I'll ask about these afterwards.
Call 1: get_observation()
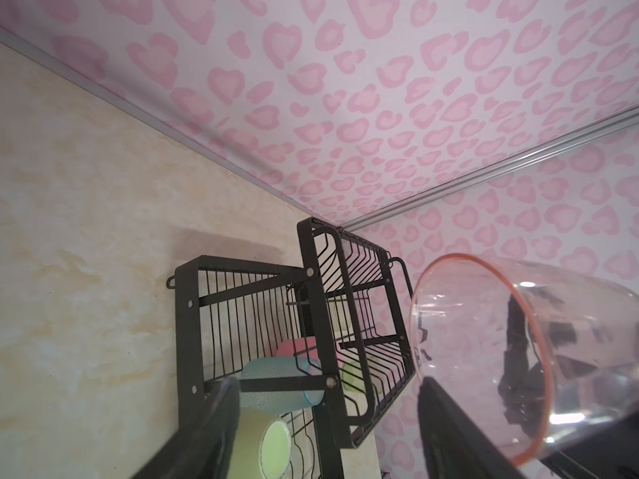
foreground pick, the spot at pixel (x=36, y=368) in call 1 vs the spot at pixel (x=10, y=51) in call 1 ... The spot at pixel (x=36, y=368) in call 1.
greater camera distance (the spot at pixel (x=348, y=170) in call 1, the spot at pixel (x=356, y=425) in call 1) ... The spot at pixel (x=348, y=170) in call 1.
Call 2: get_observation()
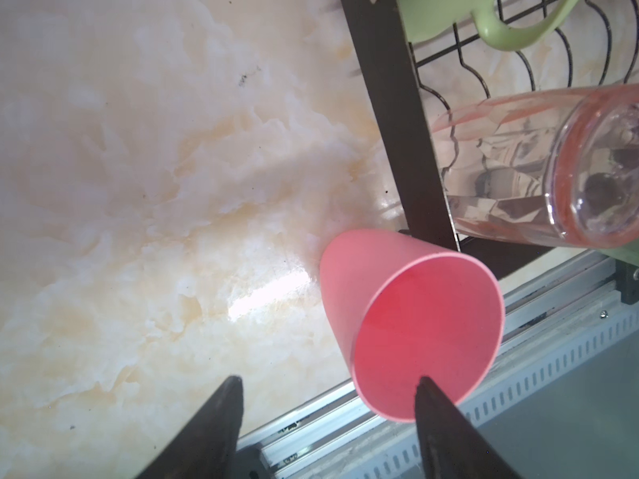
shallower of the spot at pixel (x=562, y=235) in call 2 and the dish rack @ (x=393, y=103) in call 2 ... The spot at pixel (x=562, y=235) in call 2.
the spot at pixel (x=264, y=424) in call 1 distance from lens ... 31.2 cm.
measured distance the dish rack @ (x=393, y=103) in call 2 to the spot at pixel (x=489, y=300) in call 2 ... 10.7 cm.
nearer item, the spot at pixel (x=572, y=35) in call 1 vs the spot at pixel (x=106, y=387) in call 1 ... The spot at pixel (x=106, y=387) in call 1.
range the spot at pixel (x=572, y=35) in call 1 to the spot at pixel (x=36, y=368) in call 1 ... 87.7 cm.
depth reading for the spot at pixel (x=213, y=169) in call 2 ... 17.9 cm.
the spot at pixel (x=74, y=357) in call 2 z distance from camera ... 18.4 cm.
